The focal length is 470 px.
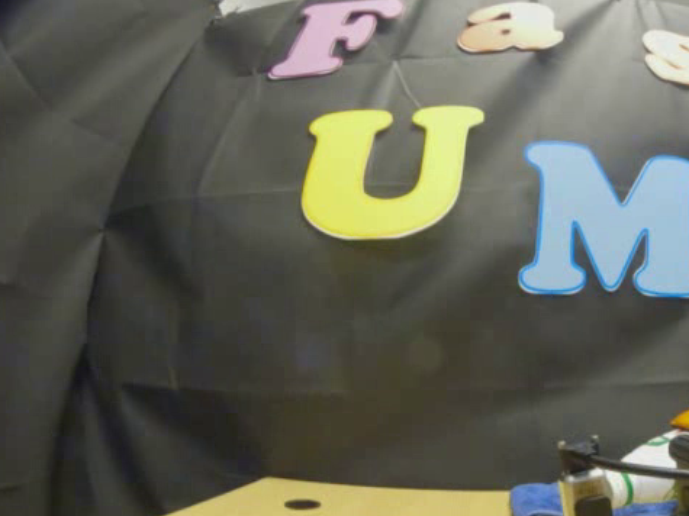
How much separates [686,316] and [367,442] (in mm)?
647

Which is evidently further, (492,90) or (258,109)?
(258,109)

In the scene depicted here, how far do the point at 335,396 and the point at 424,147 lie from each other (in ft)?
1.818

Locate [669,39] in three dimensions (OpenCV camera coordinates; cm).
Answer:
(69.7, -69.0, 86.6)

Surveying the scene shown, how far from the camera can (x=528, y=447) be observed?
2.276ft

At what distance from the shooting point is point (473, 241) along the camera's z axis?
817 mm

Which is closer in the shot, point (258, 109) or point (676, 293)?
point (676, 293)

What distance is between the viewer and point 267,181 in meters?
0.978

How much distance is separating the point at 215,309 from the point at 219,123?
0.497 metres

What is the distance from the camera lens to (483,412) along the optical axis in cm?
73.3

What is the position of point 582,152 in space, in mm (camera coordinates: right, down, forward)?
(437, -250, 815)

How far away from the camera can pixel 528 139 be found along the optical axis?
0.855 metres

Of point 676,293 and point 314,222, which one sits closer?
point 676,293

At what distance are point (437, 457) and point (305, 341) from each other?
33.5cm

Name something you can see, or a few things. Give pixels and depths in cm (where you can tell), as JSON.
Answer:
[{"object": "blue cloth", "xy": [546, 509], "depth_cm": 47.4}, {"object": "tilted bottle", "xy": [649, 457]}]

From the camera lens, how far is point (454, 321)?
2.585 ft

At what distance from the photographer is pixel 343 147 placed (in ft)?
3.127

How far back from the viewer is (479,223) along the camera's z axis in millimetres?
824
